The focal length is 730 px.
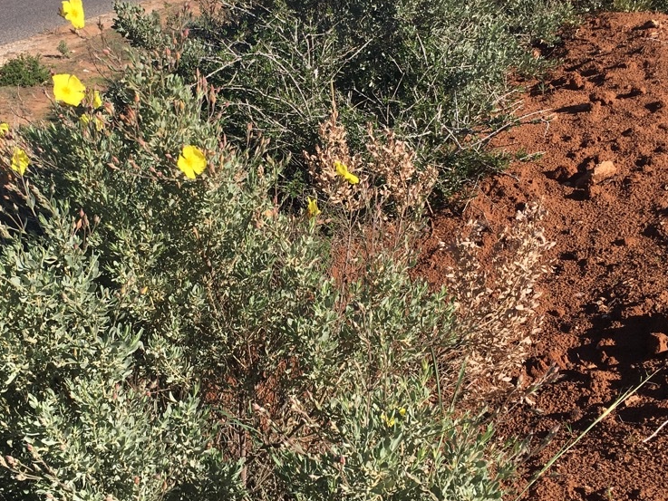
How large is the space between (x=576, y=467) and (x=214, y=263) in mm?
1147

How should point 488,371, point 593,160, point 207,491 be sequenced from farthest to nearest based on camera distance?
point 593,160, point 488,371, point 207,491

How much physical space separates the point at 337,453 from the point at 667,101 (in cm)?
367

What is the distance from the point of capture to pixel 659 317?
265cm

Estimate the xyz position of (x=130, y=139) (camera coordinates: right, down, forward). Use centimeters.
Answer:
(-57, -31, 198)

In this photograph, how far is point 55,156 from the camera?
224cm

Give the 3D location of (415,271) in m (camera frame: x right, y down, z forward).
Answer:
(0.33, 0.08, 3.15)

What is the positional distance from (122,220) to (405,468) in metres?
0.93

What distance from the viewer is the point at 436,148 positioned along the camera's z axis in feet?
11.6

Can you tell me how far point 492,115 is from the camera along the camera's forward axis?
3811 mm

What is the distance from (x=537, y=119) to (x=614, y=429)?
253cm

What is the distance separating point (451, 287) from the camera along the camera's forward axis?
247 centimetres

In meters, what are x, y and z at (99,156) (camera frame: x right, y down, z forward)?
(-0.64, -0.26, 1.92)

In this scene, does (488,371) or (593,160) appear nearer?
(488,371)

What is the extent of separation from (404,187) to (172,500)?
139 centimetres

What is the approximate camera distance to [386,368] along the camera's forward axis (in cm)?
168

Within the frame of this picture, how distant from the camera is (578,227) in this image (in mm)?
3351

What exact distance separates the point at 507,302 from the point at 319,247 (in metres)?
0.60

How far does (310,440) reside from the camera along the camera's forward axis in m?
1.80

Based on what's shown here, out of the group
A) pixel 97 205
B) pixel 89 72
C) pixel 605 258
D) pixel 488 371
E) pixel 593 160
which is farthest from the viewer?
pixel 89 72

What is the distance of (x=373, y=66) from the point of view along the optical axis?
3.89m

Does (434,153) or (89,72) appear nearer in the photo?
(434,153)
